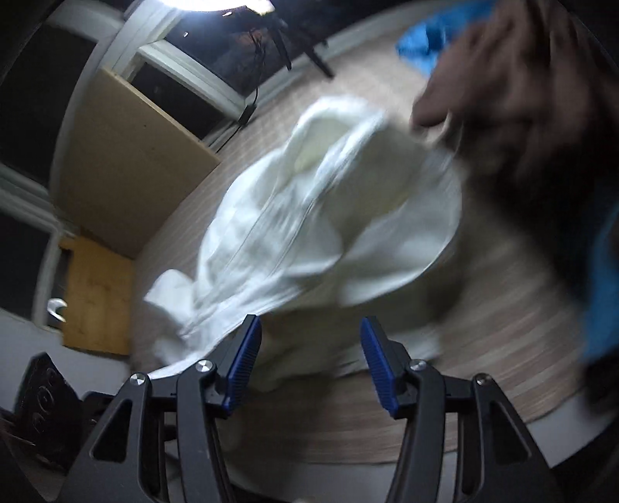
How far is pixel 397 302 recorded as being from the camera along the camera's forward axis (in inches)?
7.13

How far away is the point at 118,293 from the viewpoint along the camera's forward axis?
637 millimetres

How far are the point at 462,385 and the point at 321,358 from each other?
0.151m

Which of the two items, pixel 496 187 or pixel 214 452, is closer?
pixel 214 452

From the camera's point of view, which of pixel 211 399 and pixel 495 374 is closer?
pixel 211 399

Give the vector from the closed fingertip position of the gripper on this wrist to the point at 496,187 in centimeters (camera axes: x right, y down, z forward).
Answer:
(16.7, -10.0, 2.7)

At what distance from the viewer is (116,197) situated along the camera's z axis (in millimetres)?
487

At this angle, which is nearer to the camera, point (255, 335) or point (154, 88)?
point (255, 335)

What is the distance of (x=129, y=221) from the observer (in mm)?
572

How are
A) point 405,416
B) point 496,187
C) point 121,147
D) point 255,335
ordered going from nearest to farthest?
point 405,416
point 255,335
point 496,187
point 121,147

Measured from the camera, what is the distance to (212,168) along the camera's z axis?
1.644ft

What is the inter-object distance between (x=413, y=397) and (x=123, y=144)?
0.650 meters

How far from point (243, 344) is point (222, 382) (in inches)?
0.86

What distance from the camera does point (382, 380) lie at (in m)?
0.075

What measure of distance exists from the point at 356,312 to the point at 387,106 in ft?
0.843

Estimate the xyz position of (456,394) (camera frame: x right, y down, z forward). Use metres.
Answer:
(0.049, 0.045, 0.059)

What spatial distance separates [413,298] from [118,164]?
66.8cm

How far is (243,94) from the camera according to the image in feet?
1.612

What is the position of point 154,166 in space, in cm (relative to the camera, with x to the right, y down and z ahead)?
(-37.6, -22.4, 45.5)

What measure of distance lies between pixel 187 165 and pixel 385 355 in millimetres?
569

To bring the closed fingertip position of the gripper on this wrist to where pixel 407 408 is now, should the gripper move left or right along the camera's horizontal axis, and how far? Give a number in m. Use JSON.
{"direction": "right", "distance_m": 0.030}

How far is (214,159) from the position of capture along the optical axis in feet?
1.584

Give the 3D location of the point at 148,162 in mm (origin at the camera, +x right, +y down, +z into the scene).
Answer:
(-387, -231, 442)

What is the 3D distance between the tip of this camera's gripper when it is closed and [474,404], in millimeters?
94

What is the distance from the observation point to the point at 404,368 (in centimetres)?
7.2

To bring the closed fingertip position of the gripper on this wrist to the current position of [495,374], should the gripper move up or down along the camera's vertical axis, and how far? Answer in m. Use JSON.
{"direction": "down", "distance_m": 0.051}

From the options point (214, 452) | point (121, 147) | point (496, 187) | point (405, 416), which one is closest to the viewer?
point (214, 452)
